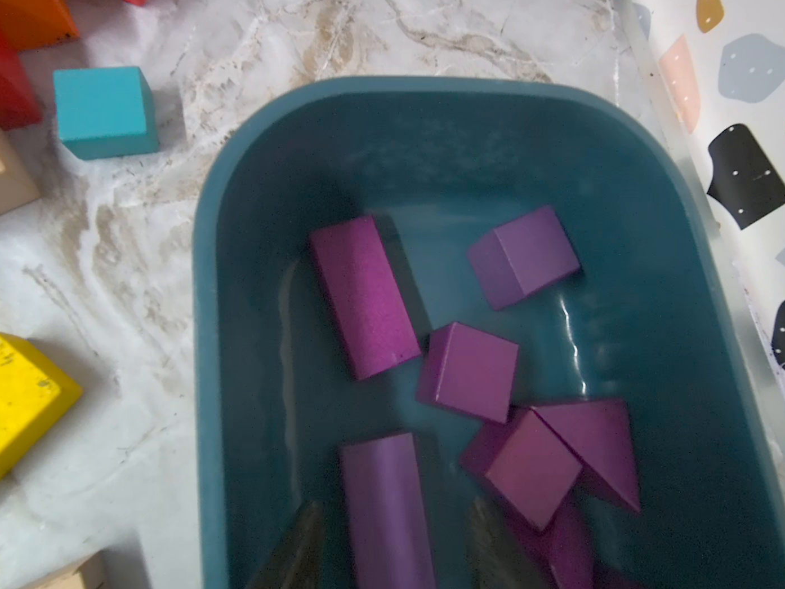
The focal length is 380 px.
Suppose a half-photo thumbnail must include the pink block at (518, 457). Which half, right or left, should it show?
right
A mislabeled point sits on the purple bar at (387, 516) although it was supposed to mark the pink block at (518, 457). Is the mistake an offset to the left or right?
left
